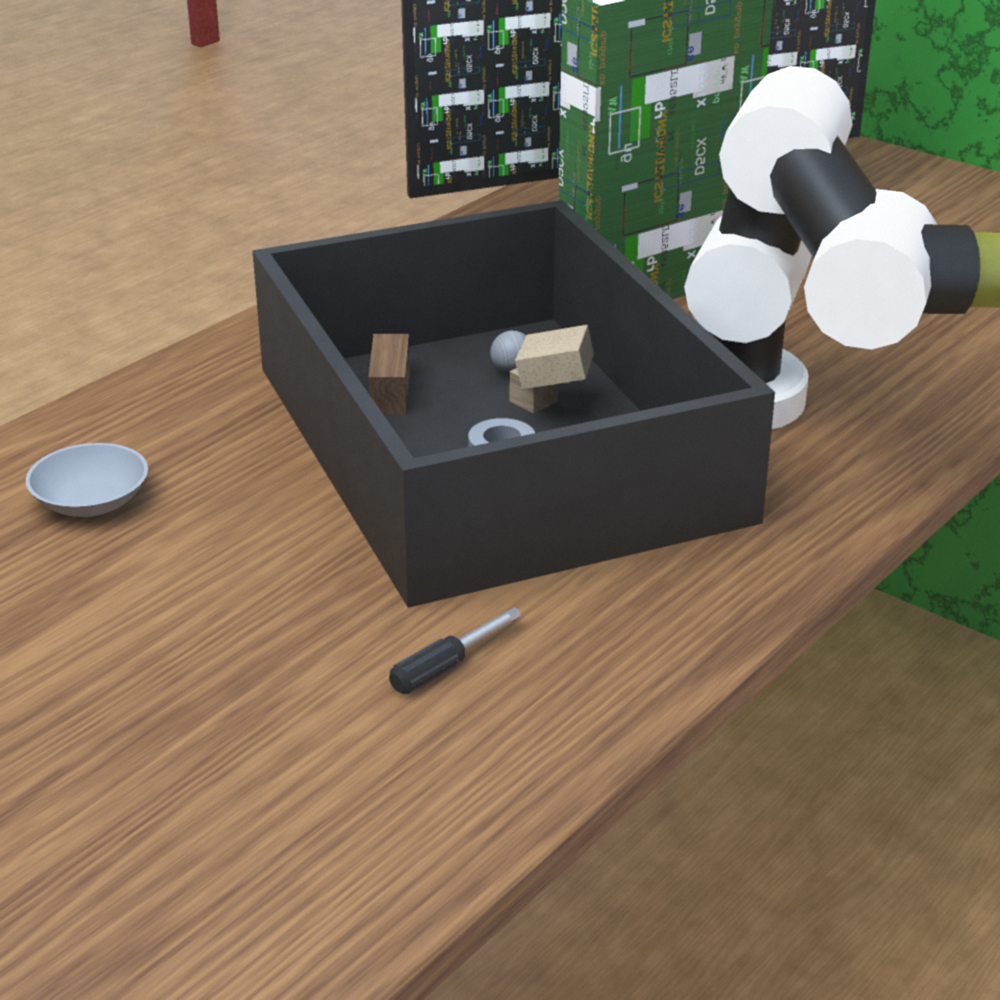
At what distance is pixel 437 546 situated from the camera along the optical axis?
1269mm

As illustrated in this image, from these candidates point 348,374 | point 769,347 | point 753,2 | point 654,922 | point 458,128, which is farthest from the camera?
point 654,922

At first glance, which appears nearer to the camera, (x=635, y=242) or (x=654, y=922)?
(x=635, y=242)

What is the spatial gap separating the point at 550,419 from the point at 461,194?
82.93 inches

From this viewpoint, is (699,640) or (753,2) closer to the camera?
(699,640)

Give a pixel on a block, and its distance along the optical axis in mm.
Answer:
(390, 373), 1508 mm

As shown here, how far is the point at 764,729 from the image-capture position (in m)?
2.13

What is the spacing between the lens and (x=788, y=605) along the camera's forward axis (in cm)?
129.0

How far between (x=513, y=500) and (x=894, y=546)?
31.4 centimetres

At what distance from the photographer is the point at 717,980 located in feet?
5.90

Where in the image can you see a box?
(554, 357)

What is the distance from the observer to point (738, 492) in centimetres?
135.5

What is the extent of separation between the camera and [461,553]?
128.0 cm

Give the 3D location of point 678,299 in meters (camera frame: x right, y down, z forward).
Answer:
(0.177, -0.199, 1.722)

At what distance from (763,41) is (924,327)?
1.027ft

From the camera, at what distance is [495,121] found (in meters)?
1.73

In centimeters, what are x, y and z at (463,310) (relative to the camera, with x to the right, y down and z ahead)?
(-3.4, -17.9, 163.4)

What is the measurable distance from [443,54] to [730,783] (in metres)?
0.91

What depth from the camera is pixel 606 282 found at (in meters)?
1.54
